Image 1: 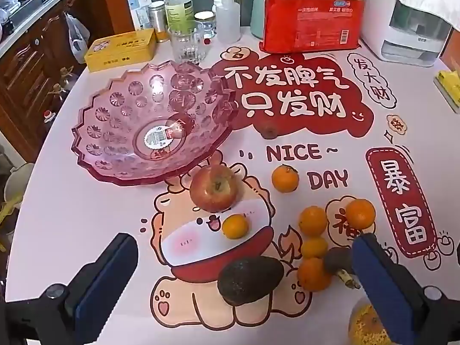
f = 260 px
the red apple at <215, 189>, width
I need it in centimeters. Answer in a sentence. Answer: In reality, the red apple at <215, 189> is 6.5 centimeters wide.
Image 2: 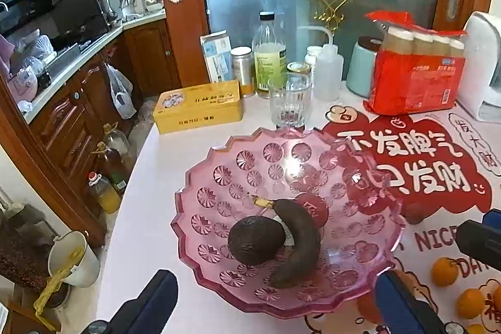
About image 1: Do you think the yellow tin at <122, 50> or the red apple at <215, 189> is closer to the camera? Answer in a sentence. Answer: Between the yellow tin at <122, 50> and the red apple at <215, 189>, the one more in the foreground is the red apple.
